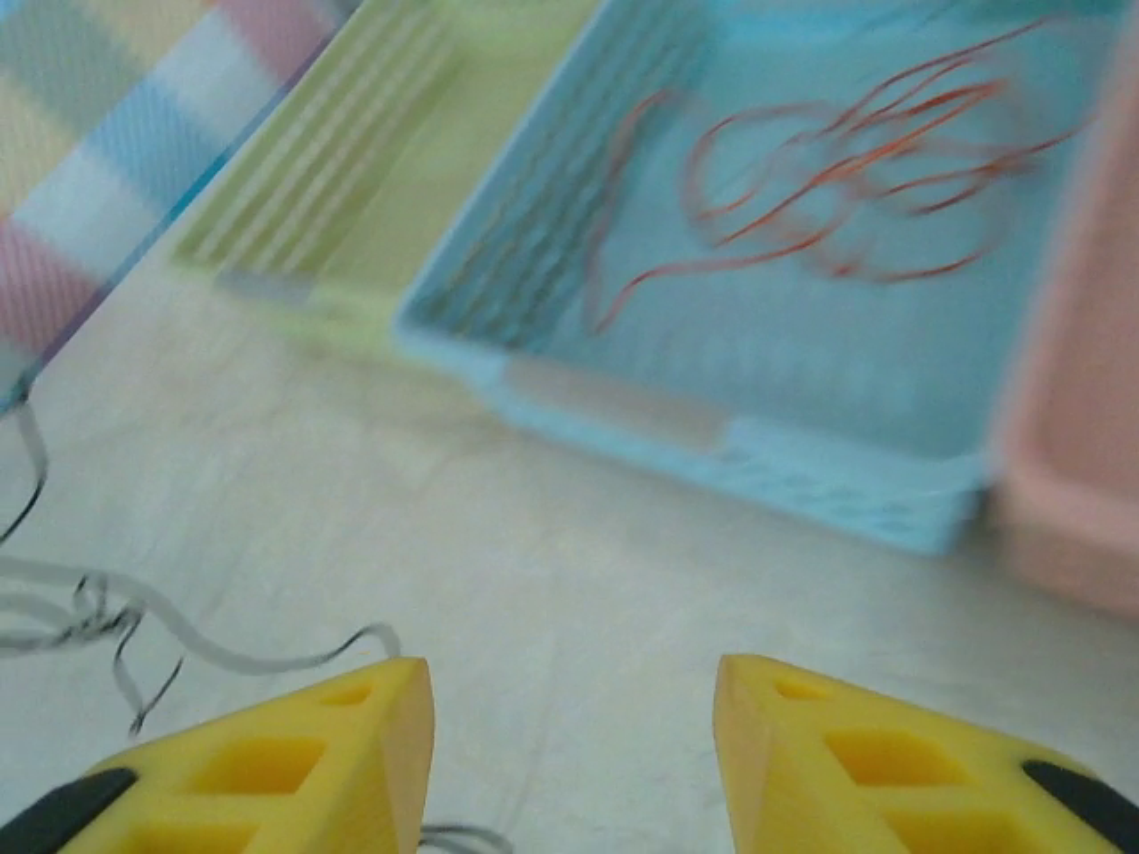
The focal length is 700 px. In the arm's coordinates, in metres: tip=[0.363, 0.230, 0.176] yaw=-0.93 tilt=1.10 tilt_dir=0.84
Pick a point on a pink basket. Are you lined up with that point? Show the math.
Pink basket: pixel (1070, 431)
Where the gripper would land if lowered straight down: (763, 812)
Gap right in the image ≈ 0.119 m
Gap up in the image ≈ 0.104 m
Image right, in the arm's axes = (cos(yaw), sin(yaw)) = (cos(-0.93), sin(-0.93)) = (0.598, -0.802)
Image up, in the arm's axes = (-sin(yaw), cos(yaw)) = (0.802, 0.598)
Move = gap right · image right + gap up · image up = 0.119 · (0.598, -0.802) + 0.104 · (0.802, 0.598) = (0.155, -0.033) m
New position = tip + move = (0.363, 0.230) + (0.155, -0.033) = (0.518, 0.197) m
Length of the move = √(0.155² + (-0.033)²) = 0.158 m
Lined up (within 0.02 m)? 0.158 ≥ 0.02, so no
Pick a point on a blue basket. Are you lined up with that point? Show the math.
Blue basket: pixel (785, 386)
Where the gripper would land if lowered straight down: (763, 812)
Gap right in the image ≈ 0.035 m
Gap up in the image ≈ 0.149 m
Image right, in the arm's axes = (cos(yaw), sin(yaw)) = (cos(-0.93), sin(-0.93)) = (0.598, -0.802)
Image up, in the arm's axes = (-sin(yaw), cos(yaw)) = (0.802, 0.598)
Move = gap right · image right + gap up · image up = 0.035 · (0.598, -0.802) + 0.149 · (0.802, 0.598) = (0.140, 0.061) m
New position = tip + move = (0.363, 0.230) + (0.140, 0.061) = (0.503, 0.291) m
Length of the move = √(0.140² + 0.061²) = 0.153 m
Lined up (within 0.02 m)? 0.153 ≥ 0.02, so no
